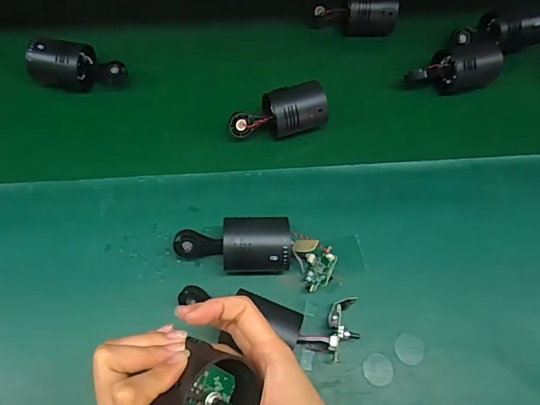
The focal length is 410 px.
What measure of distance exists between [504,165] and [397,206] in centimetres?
15.5

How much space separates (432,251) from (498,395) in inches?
5.81

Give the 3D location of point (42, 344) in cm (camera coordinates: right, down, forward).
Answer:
(-22.1, 13.8, 39.1)

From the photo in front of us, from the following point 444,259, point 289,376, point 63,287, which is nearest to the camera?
point 289,376

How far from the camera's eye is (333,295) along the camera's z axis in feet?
1.426

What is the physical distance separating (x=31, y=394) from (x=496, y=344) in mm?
455

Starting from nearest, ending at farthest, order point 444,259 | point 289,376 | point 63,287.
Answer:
1. point 289,376
2. point 63,287
3. point 444,259

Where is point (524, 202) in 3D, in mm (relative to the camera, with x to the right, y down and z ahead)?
(297, 0, 503)

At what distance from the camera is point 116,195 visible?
46.5 cm

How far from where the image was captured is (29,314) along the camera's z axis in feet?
1.315

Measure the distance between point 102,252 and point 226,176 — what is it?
162 millimetres

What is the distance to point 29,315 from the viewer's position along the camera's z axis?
0.400m

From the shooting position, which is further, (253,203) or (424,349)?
(253,203)

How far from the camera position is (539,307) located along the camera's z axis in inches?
17.70

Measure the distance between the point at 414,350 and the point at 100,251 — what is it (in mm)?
337

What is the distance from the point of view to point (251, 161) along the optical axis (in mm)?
562

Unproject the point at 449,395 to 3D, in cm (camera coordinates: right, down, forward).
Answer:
(16.9, 18.2, 40.0)

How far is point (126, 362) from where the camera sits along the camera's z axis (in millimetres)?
220

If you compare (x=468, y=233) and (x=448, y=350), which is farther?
(x=468, y=233)

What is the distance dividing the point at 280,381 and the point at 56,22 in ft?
3.559

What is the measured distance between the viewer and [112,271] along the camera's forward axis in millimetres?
427

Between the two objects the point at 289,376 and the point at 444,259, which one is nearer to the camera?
the point at 289,376

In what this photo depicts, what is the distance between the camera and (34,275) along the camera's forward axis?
41.9cm
